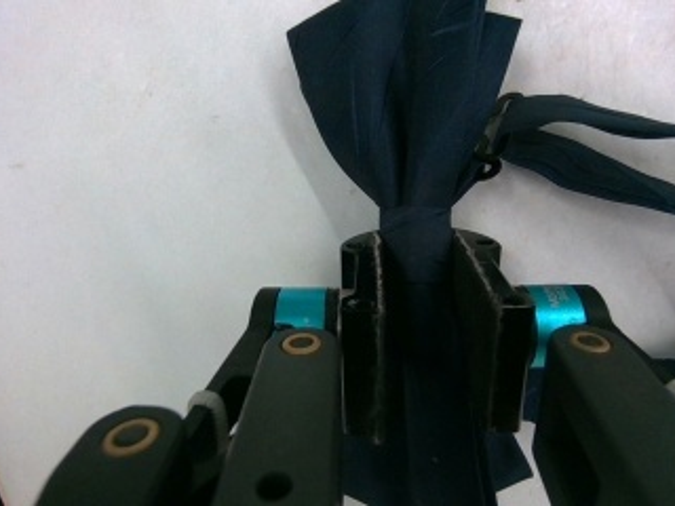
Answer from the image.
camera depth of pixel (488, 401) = 7.6 centimetres
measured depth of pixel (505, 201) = 9.9 centimetres
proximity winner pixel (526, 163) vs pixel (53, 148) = pixel (526, 163)
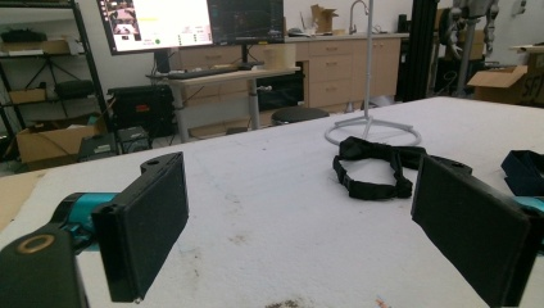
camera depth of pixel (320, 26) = 306.7 centimetres
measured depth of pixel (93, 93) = 253.3 centimetres
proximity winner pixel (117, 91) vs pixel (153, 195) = pixel (153, 195)
